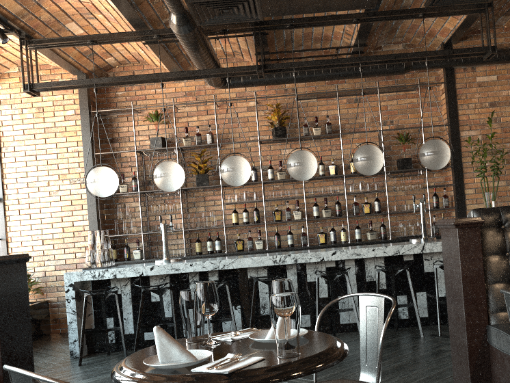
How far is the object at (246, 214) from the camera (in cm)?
848.7
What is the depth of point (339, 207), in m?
8.42
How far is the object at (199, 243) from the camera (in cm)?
845.5
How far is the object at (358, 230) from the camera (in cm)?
846.3
